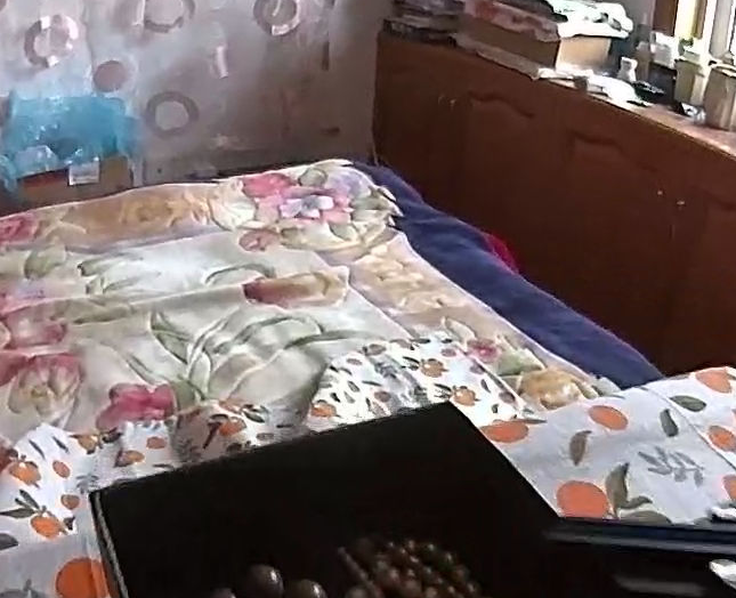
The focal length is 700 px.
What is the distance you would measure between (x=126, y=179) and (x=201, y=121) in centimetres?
36.2

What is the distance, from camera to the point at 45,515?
53.0 centimetres

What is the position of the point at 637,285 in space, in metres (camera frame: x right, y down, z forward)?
(0.609, -0.051, 1.517)

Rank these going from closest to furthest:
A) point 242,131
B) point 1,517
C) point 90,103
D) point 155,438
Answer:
point 1,517, point 155,438, point 90,103, point 242,131

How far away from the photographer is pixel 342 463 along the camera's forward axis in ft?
0.745

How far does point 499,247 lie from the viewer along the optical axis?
4.229 feet

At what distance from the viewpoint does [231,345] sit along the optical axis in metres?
0.885

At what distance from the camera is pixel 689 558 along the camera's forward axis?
0.135 meters

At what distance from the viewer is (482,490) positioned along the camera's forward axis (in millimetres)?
230

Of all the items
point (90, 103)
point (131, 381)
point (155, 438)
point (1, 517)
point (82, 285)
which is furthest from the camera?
point (90, 103)

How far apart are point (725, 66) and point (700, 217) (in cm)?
47.9

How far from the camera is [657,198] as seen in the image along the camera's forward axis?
4.677 ft

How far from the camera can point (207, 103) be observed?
6.373 ft

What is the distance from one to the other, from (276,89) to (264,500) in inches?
76.66

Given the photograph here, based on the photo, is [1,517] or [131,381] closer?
[1,517]

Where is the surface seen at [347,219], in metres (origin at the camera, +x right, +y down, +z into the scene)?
(-0.036, -0.147, 1.296)

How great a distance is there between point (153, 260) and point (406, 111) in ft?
4.134

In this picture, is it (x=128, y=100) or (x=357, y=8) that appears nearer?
(x=128, y=100)

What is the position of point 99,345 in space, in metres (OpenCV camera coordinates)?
(-0.345, 0.052, 0.862)

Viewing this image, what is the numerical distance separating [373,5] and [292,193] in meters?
1.048

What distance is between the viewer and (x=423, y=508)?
247 millimetres

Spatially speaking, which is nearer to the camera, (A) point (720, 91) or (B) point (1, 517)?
(B) point (1, 517)

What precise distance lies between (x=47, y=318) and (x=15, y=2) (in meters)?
1.148
